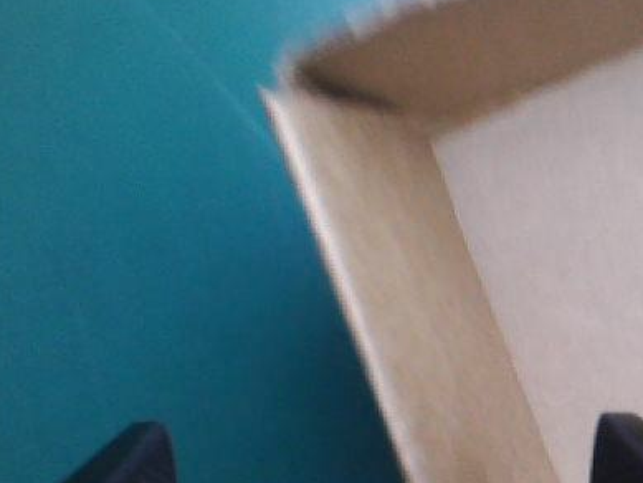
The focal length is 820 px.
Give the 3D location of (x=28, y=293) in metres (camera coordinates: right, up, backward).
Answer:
(-0.088, -0.016, -0.255)

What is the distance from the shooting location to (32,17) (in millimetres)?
247

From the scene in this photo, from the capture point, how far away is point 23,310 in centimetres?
25.6

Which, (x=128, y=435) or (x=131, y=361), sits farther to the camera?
(x=131, y=361)

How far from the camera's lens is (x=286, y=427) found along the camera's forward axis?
238mm

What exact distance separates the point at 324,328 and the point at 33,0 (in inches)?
4.98

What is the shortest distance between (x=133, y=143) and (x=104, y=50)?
0.028 metres

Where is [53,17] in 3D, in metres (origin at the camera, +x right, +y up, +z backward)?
(-0.077, 0.065, -0.246)

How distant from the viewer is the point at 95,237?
9.77 inches

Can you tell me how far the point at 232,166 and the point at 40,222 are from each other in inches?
2.44

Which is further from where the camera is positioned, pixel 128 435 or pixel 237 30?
pixel 237 30

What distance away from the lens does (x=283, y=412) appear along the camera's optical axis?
0.238m

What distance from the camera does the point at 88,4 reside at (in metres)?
0.243

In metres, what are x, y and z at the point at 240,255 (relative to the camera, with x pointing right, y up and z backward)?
(-0.023, -0.004, -0.239)

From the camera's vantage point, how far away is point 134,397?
24.8 cm

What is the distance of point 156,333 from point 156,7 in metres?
0.094

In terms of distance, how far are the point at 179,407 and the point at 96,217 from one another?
2.41 inches

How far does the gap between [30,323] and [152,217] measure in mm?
52

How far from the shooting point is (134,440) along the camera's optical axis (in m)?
0.109

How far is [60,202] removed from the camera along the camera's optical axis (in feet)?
0.820
